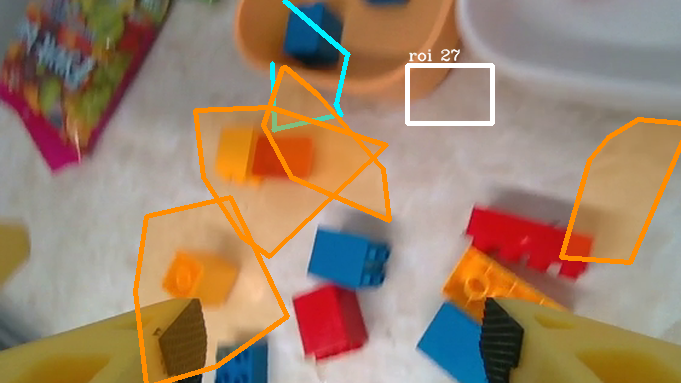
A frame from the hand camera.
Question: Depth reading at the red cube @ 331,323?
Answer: 29.2 cm

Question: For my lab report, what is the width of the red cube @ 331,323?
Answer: 4.1 cm

